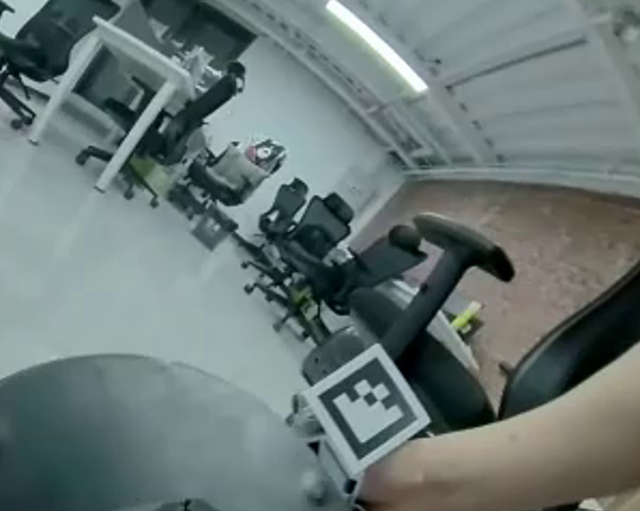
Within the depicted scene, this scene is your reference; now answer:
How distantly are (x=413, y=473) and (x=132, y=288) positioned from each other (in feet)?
2.861

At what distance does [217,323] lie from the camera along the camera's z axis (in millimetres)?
1183

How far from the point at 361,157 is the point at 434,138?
1.010 meters

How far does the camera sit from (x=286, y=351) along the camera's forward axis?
1.693 m

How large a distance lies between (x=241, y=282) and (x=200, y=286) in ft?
2.827

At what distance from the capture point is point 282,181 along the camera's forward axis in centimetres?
473.8

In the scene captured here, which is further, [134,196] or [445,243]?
[134,196]

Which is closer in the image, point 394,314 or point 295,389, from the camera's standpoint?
point 394,314

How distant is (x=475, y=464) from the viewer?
210 millimetres

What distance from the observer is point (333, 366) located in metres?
1.512

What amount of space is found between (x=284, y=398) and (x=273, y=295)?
3.668ft

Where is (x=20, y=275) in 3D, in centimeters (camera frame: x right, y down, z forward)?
(-57.8, 0.2, 46.8)

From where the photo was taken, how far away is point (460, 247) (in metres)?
0.581

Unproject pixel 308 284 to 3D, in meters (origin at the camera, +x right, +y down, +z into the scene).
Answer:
(-0.072, 0.183, 2.166)

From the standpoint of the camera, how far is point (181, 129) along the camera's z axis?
1872 millimetres

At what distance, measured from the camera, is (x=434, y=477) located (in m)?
0.206

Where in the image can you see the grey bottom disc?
(67, 434)

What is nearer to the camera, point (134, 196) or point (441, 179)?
point (134, 196)
